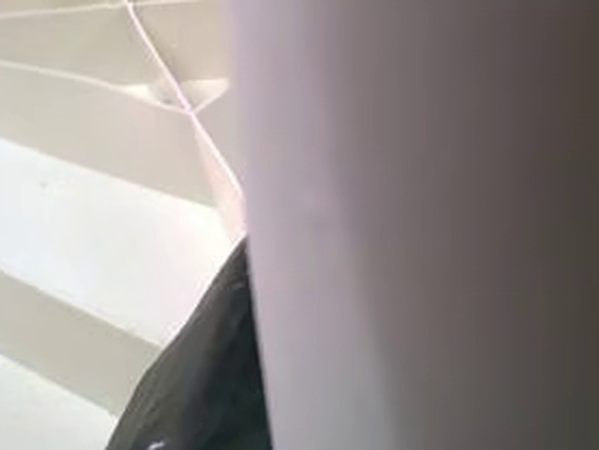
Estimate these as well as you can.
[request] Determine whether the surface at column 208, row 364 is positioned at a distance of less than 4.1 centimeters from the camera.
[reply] No.
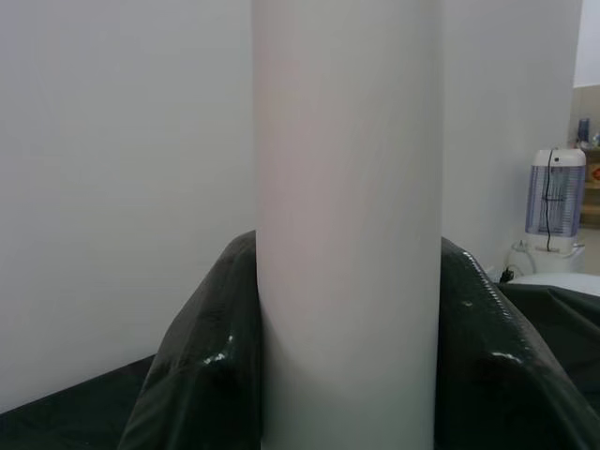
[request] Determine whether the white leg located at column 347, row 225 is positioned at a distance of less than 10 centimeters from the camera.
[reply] Yes.
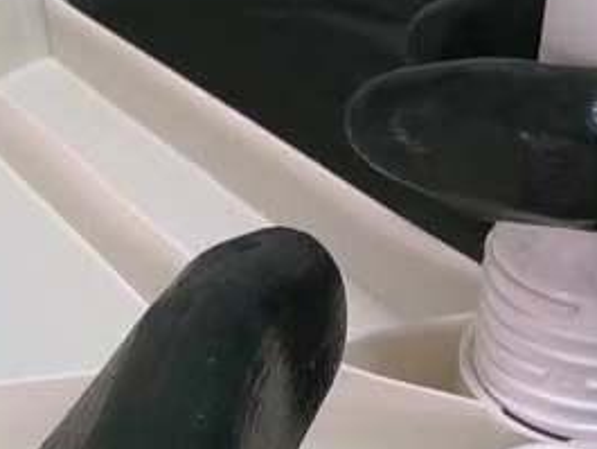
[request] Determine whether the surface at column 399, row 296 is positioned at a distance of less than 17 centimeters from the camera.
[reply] No.
